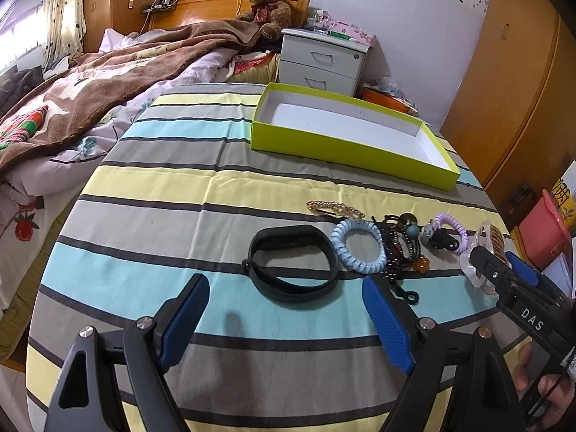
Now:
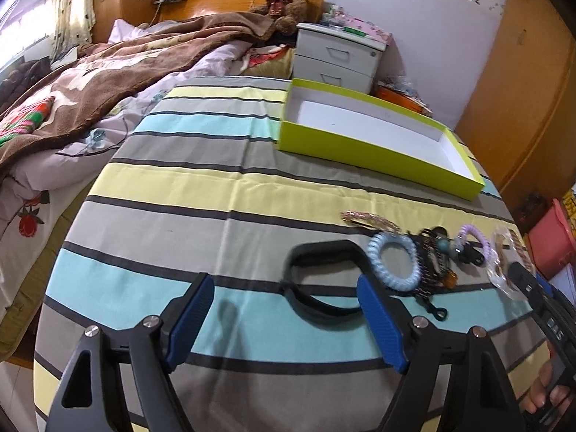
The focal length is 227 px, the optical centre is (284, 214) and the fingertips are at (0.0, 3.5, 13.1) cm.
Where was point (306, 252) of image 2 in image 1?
[267, 236]
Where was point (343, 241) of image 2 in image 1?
[304, 226]
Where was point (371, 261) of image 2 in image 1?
[334, 245]
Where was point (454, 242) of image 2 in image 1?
[425, 229]
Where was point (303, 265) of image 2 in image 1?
[267, 249]
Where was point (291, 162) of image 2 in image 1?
[263, 159]
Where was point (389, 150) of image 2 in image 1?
[362, 145]
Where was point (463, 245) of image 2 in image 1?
[434, 231]
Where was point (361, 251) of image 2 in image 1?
[323, 236]
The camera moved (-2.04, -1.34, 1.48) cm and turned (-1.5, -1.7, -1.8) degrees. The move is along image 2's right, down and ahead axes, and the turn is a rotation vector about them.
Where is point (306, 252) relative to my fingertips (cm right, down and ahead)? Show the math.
In image 1: (267, 236)
Lens distortion: small
Without the rotation = (267, 236) rotated by (1.5, 1.7, 1.8) degrees = (273, 230)
Parallax in x = 273 - 306 = -33 px
Pixels from centre = 273 - 284 = -11 px
Depth = (focal length * move right - pixels from centre * move ahead) / parallax = (227 * (-2.04) - (-11) * 1.48) / (-33) = (-463.08 - (-16.28)) / (-33) = -446.8 / (-33) = 13.5 cm
Right of the camera = (x - centre x) * depth / focal length = (306 - 284) * 13.5 / 227 = 1.3 cm
Down from the camera = (y - centre y) * depth / focal length = (252 - 214) * 13.5 / 227 = 2.3 cm
From the fingertips = (right, down, depth) - fingertips = (1.3, 2.3, 13.5) - (0.0, 3.5, 13.1) = (1.3, -1.2, 0.4) cm
Between the fingers? maybe
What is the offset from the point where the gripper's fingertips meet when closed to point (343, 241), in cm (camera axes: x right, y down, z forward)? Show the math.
In image 1: (304, 226)
Lens distortion: small
Without the rotation = (304, 226) rotated by (1.5, 1.7, 1.8) degrees = (310, 221)
Parallax in x = 310 - 343 = -33 px
Pixels from centre = 310 - 284 = 26 px
Depth = (focal length * move right - pixels from centre * move ahead) / parallax = (227 * (-2.04) - 26 * 1.48) / (-33) = (-463.08 - 38.48) / (-33) = -501.56 / (-33) = 15.2 cm
Right of the camera = (x - centre x) * depth / focal length = (343 - 284) * 15.2 / 227 = 4.0 cm
Down from the camera = (y - centre y) * depth / focal length = (241 - 214) * 15.2 / 227 = 1.8 cm
From the fingertips = (right, down, depth) - fingertips = (4.0, 1.8, 15.2) - (0.0, 3.5, 13.1) = (4.0, -1.7, 2.1) cm
Between the fingers? no
